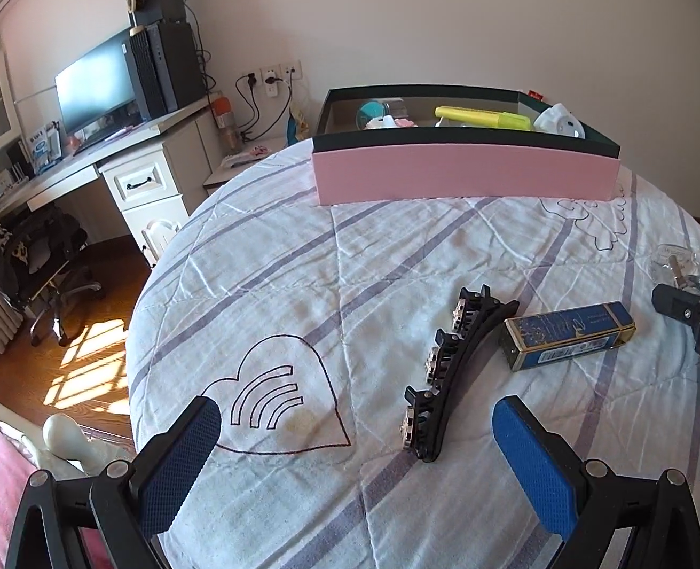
Estimate how far from the lens the spot at pixel (414, 230) is. [inches] 8.5 in
Give me the depth of the spot at pixel (413, 501). [inches] 3.7 in
Is it more than 20 in from the camera to the spot at pixel (395, 172)? Yes or no? no
Looking at this photo, what's the depth of the spot at pixel (335, 250), in inches? 8.1 in
Tell me the depth offset from the spot at pixel (266, 272) to the spot at pixel (565, 127). [inches] 2.3 in
Estimate the camera's range to the spot at pixel (322, 476). [inches] 4.1 in
